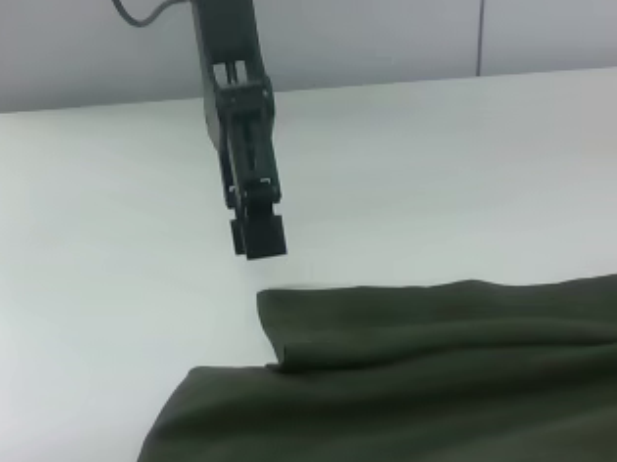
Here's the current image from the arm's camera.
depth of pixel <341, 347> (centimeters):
52
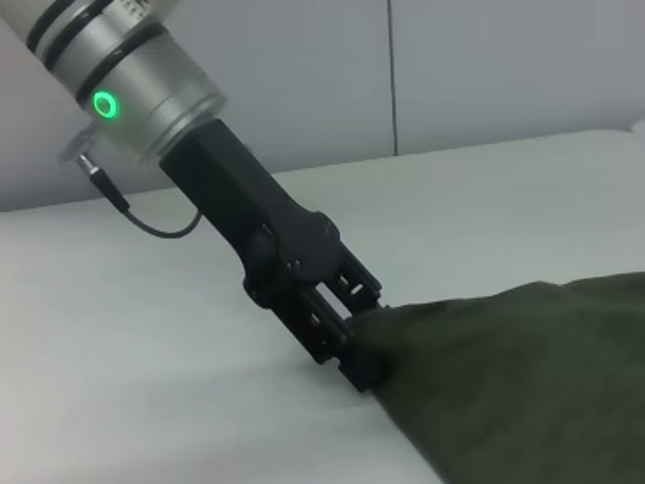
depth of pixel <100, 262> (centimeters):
71
